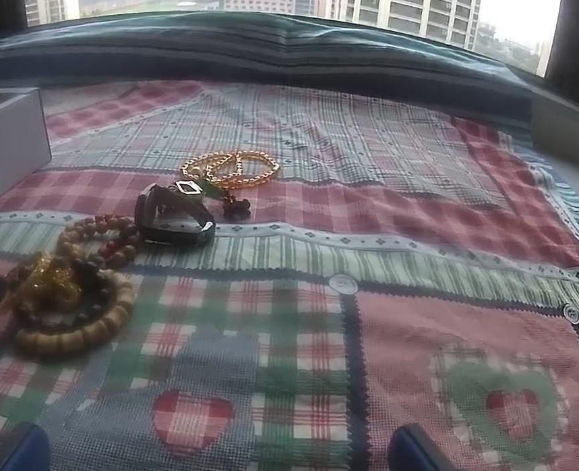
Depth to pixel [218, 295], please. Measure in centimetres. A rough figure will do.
30 cm
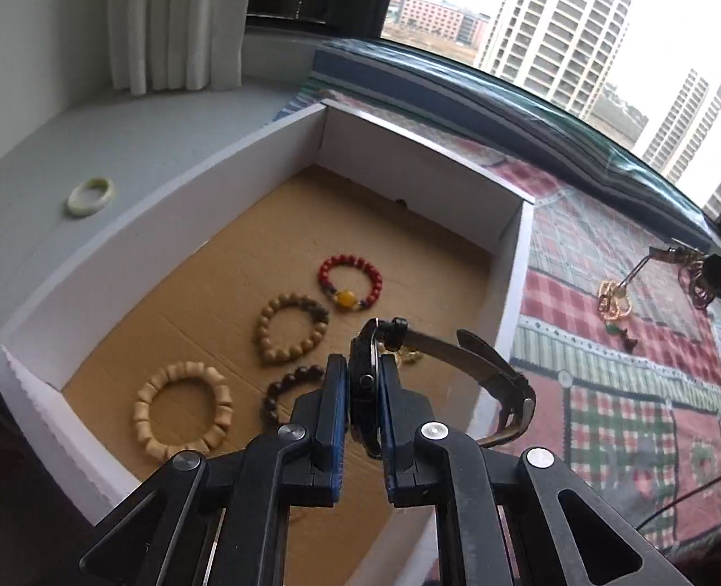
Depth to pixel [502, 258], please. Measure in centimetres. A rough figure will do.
36 cm
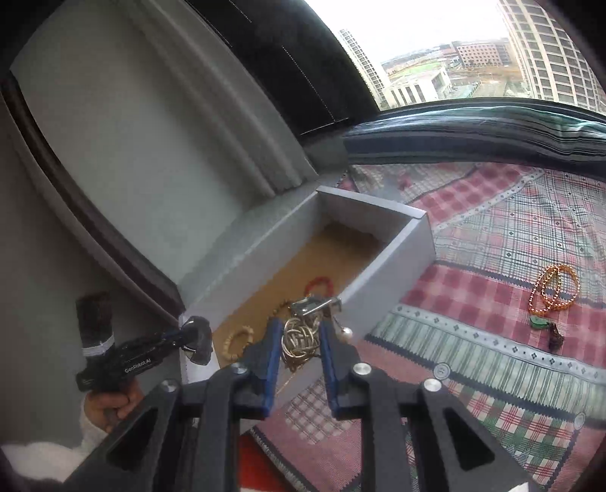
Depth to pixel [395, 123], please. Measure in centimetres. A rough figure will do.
55 cm
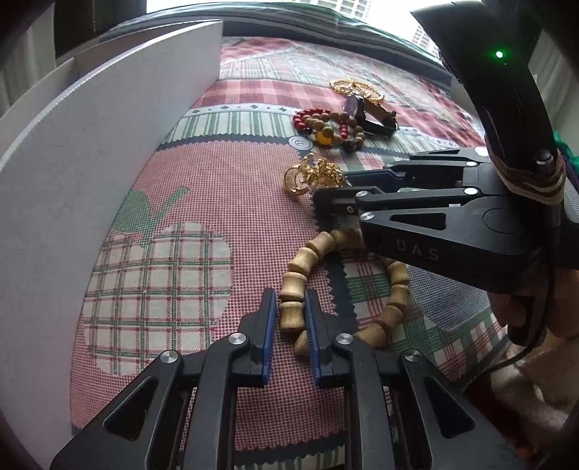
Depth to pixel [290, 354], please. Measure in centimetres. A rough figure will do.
11 cm
